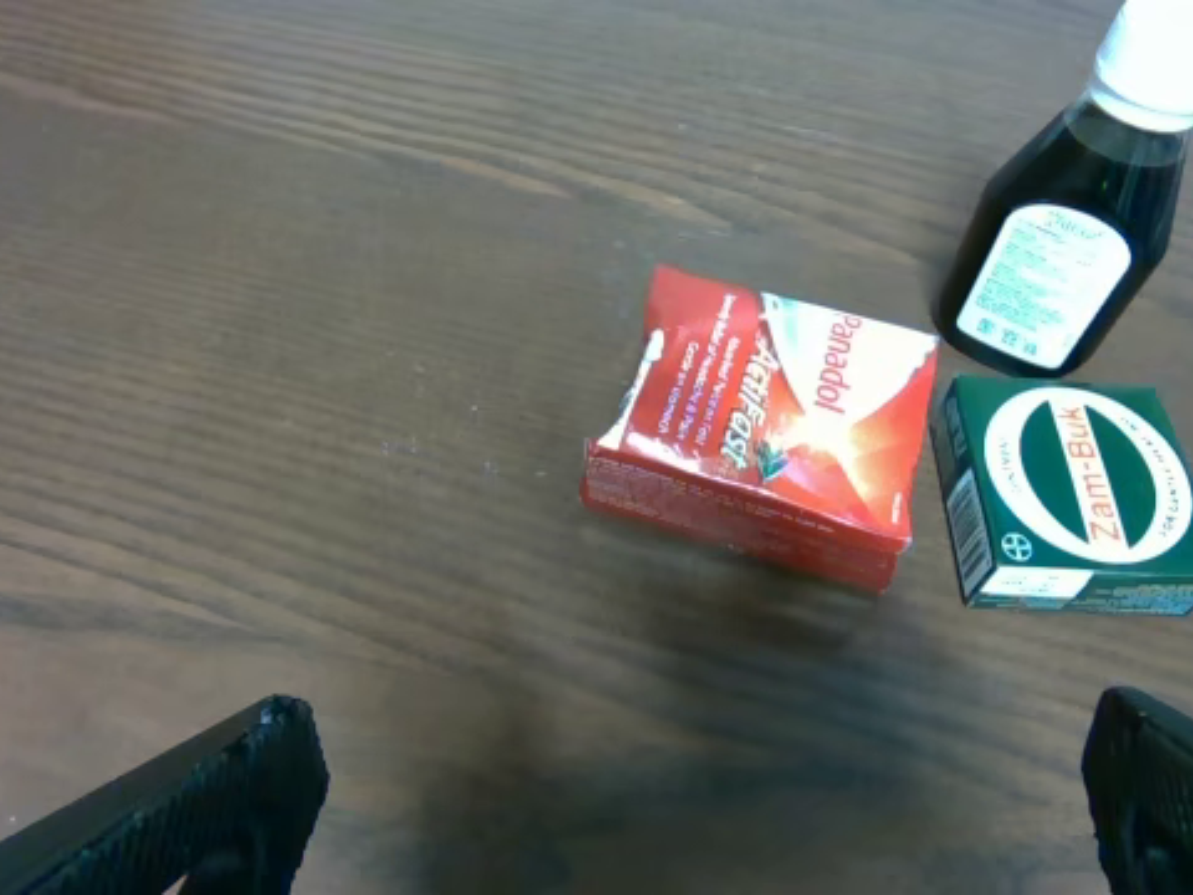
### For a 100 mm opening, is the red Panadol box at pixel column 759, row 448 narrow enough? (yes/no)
yes

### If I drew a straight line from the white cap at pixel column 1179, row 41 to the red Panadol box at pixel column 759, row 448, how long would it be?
My estimate is 137 mm.

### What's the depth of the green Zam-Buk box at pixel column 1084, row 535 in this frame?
Roughly 207 mm from the viewpoint.

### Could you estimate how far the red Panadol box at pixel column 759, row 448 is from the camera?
Estimated at 206 mm.

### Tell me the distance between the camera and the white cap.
The camera is 186 mm from the white cap.

